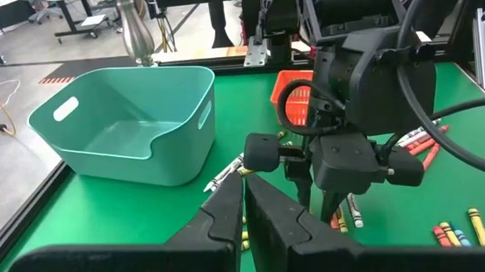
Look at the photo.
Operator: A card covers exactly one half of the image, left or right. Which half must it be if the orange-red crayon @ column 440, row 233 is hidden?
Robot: right
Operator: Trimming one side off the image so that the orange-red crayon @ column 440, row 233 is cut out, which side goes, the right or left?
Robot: right
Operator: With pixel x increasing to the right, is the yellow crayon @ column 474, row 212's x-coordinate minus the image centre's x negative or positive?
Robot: positive
